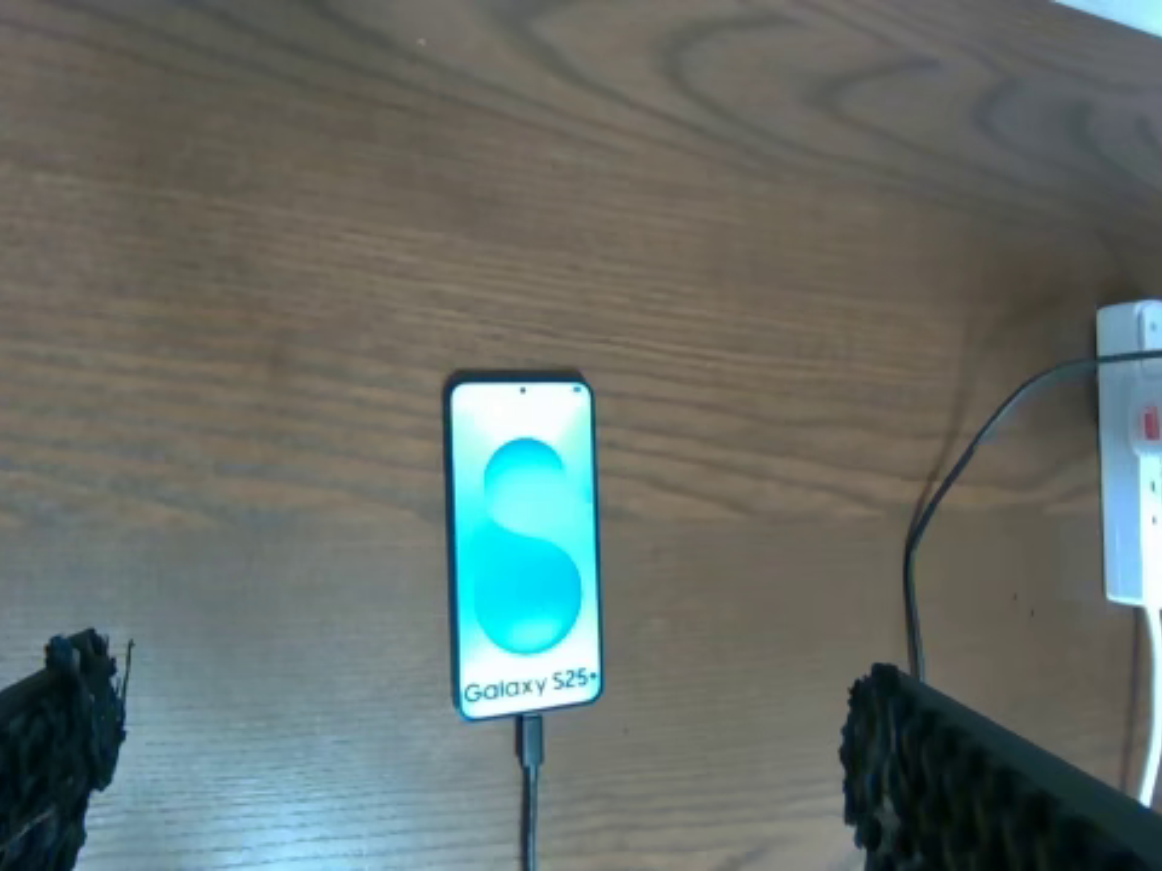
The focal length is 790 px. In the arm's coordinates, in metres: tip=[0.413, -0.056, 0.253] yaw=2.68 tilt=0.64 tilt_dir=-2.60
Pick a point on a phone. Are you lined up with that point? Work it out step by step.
Phone: at (519, 468)
Spot straight below the gripper: (249, 556)
Offset right in the picture ≈ 0.120 m
Offset up in the picture ≈ 0.040 m
Picture right, in the arm's axes = (cos(yaw), sin(yaw)) = (cos(2.68), sin(2.68)) = (-0.895, 0.445)
Picture up, in the arm's axes = (-sin(yaw), cos(yaw)) = (-0.445, -0.895)
Move = offset right × picture right + offset up × picture up = 0.120 × (-0.895, 0.445) + 0.040 × (-0.445, -0.895) = (-0.125, 0.018) m
Goal = tip + move = (0.413, -0.056) + (-0.125, 0.018) = (0.288, -0.038) m
Length of the move = √((-0.125)² + 0.018²) = 0.126 m
Lined up (within 0.02 m)? 0.126 ≥ 0.02, so no
